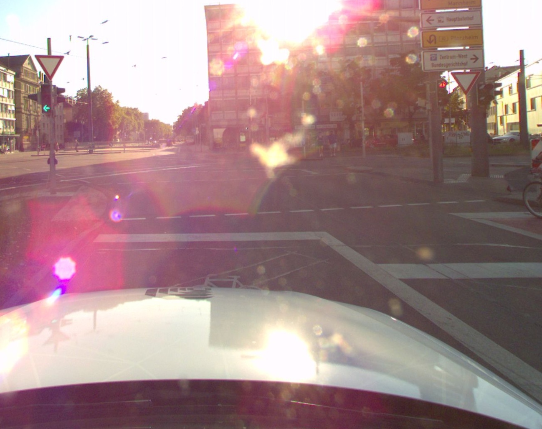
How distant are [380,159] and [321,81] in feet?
110

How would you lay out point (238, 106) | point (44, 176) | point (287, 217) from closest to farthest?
point (287, 217) < point (44, 176) < point (238, 106)

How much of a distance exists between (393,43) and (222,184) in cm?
4927

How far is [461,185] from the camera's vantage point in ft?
43.7

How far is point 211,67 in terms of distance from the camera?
52263mm

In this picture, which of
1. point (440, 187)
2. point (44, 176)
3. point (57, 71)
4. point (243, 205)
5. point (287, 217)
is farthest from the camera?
point (44, 176)

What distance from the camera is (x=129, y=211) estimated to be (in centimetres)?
823

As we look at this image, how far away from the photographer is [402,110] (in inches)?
2012

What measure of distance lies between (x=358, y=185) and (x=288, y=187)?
85.8 inches

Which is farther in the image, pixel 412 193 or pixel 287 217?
pixel 412 193

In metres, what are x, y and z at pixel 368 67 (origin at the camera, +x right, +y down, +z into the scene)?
(12.54, -19.03, 54.87)

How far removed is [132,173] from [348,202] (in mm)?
10690

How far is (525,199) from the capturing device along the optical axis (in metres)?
9.02

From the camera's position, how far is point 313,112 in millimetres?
55061

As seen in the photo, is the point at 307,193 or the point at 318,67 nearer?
the point at 307,193

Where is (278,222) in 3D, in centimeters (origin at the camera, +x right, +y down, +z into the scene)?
(9, 12, 767)

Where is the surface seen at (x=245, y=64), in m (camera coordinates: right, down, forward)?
(-3.23, -19.62, 52.73)

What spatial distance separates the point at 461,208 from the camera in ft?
31.2

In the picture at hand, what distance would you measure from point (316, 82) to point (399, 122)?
11.1 m

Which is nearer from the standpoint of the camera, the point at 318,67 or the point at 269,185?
the point at 269,185

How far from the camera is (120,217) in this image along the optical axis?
7.69 m

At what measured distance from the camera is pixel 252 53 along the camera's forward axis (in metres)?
52.5

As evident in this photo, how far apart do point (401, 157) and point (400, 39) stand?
3596 centimetres
